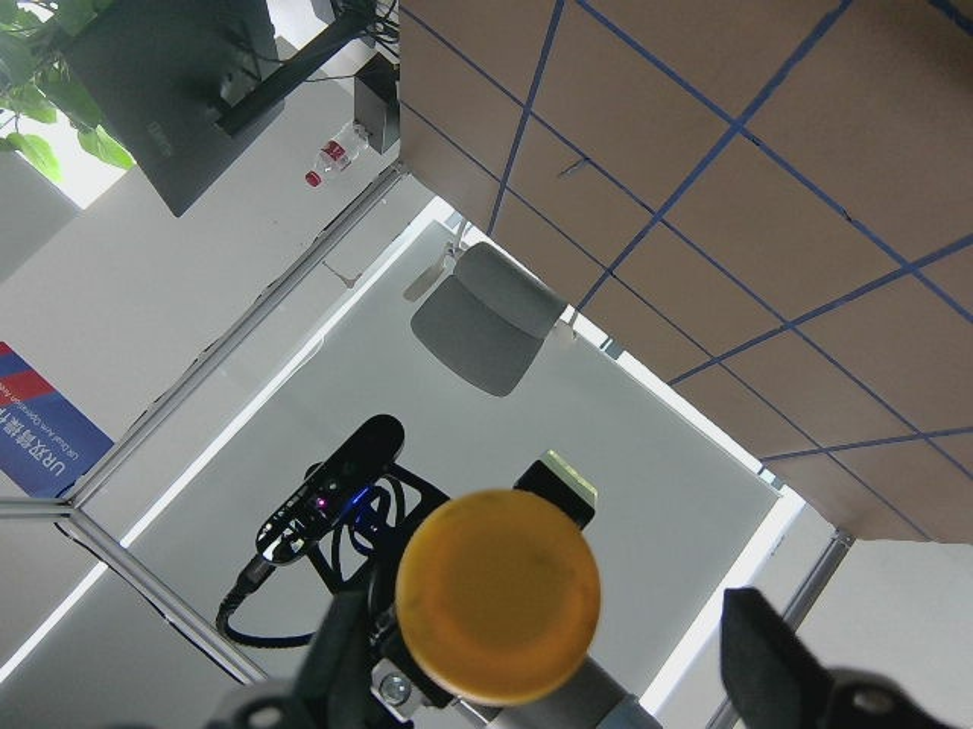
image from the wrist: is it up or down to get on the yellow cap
up

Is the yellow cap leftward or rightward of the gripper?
left

